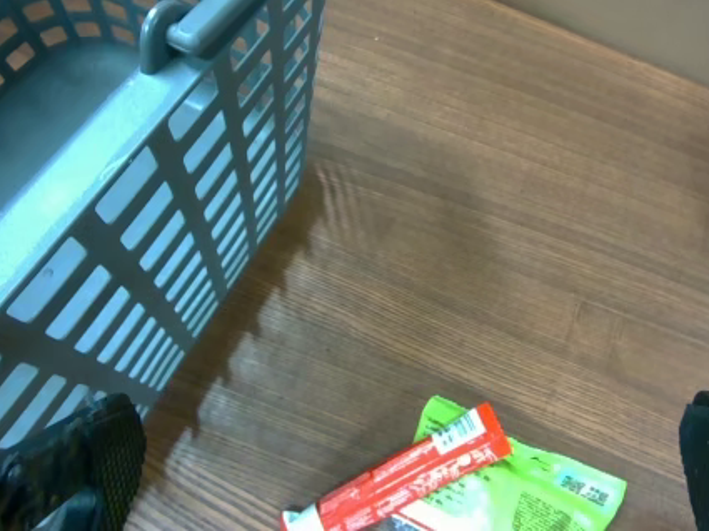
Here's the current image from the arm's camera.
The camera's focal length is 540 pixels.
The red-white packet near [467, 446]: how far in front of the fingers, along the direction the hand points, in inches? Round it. 7 inches forward.
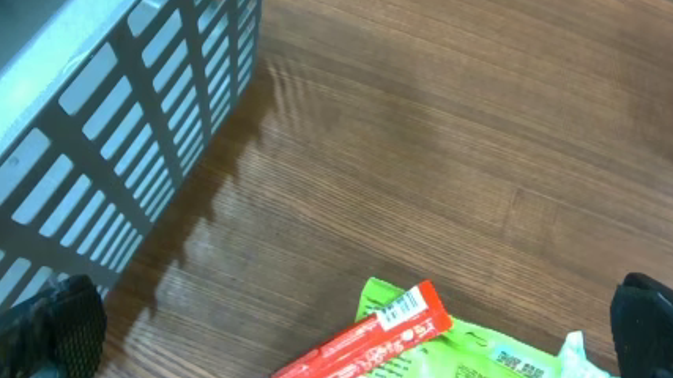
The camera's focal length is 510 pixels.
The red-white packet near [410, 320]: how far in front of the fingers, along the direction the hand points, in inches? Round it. 7 inches forward.
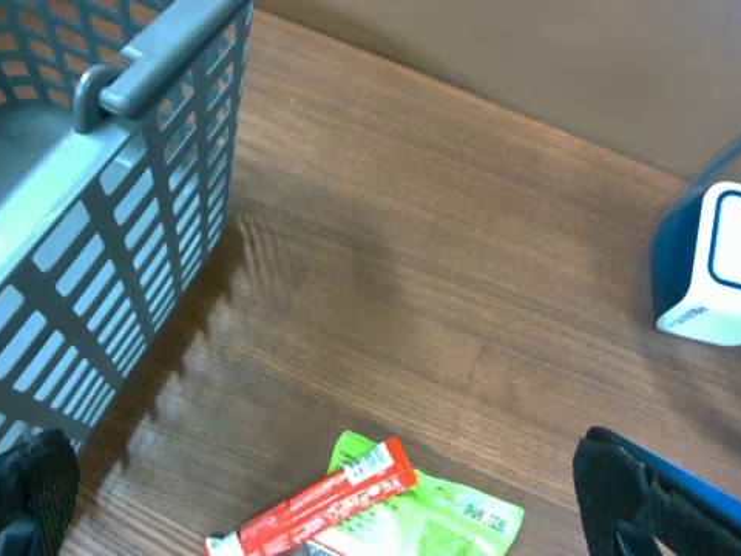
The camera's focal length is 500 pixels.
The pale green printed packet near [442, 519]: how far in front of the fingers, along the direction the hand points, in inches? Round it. 6 inches forward.
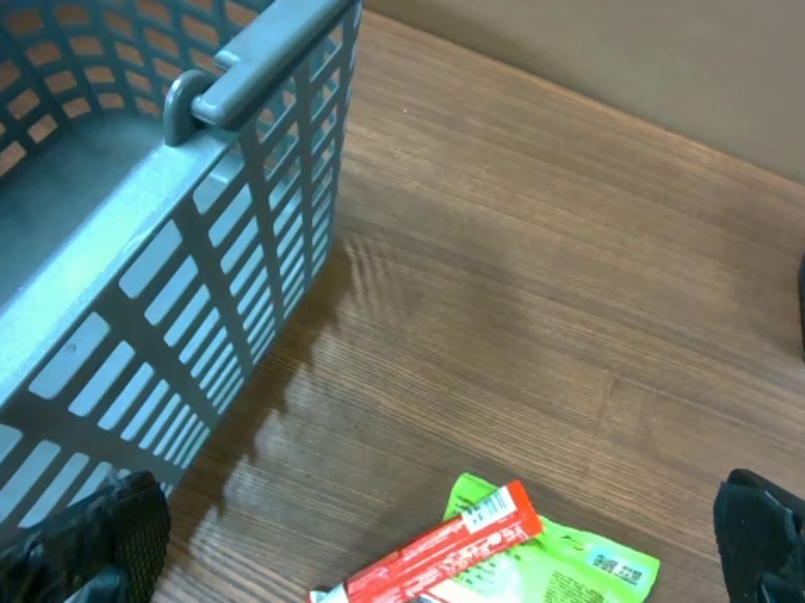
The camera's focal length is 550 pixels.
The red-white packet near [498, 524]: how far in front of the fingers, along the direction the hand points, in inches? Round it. 7 inches forward.
